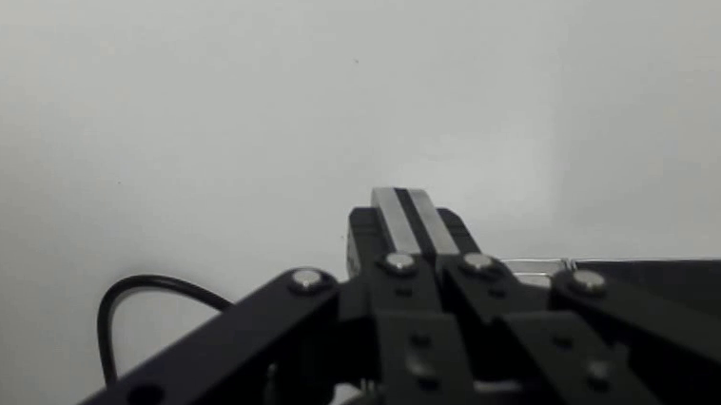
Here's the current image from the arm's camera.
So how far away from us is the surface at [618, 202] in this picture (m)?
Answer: 0.319m
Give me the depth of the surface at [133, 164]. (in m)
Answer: 0.323m
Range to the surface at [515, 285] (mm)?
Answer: 129mm
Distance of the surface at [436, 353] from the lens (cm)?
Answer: 9.7cm
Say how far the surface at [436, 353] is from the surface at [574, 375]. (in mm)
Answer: 18mm
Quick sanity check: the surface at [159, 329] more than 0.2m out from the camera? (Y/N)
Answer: Y
